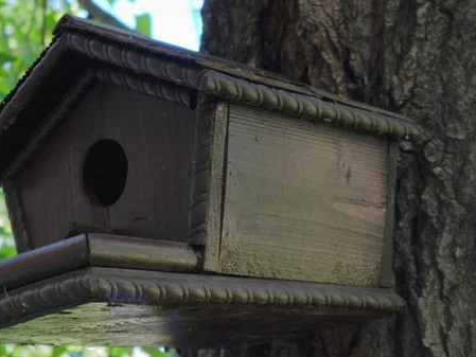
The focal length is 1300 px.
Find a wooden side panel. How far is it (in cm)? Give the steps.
Position in the image: (303, 200)
Endpoints: (229, 115), (380, 281)
Apparent size = sqrt((380 - 229)^2 + (281 - 115)^2) = 224 px
Physical size ≈ 15.1 cm
Depth = focal length * physical size / apparent size = 1300 * 15.1 / 224 = 87.6 cm
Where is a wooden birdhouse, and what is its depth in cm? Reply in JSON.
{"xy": [176, 202], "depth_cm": 85.4}
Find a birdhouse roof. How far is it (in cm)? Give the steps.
Position in the image: (144, 75)
Endpoints: (1, 101), (418, 126)
Apparent size = sqrt((418 - 1)^2 + (126 - 101)^2) = 418 px
Physical size ≈ 28.9 cm
Depth = focal length * physical size / apparent size = 1300 * 28.9 / 418 = 89.9 cm
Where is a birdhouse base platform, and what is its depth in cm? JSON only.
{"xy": [134, 302], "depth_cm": 77.1}
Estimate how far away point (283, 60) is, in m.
1.04
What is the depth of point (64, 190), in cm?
98.3
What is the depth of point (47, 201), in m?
1.01
